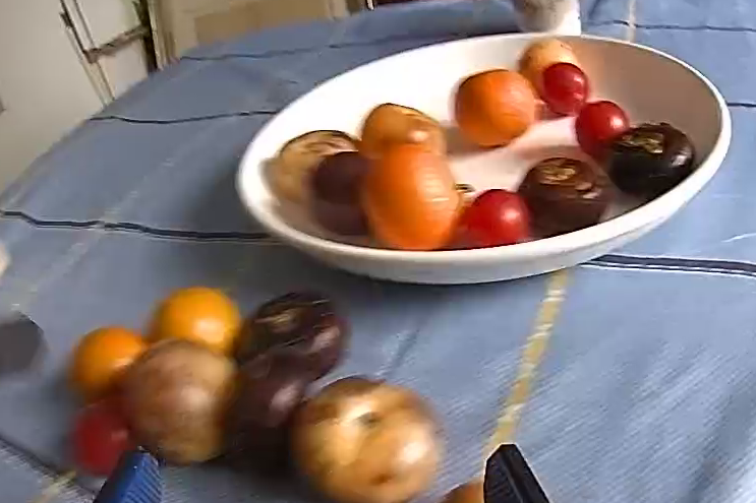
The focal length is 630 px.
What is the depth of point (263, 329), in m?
0.239
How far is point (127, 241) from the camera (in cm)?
38.7
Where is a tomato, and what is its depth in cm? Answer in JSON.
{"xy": [492, 222], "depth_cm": 23.9}
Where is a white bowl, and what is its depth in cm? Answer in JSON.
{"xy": [656, 88], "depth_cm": 30.3}
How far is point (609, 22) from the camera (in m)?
0.455
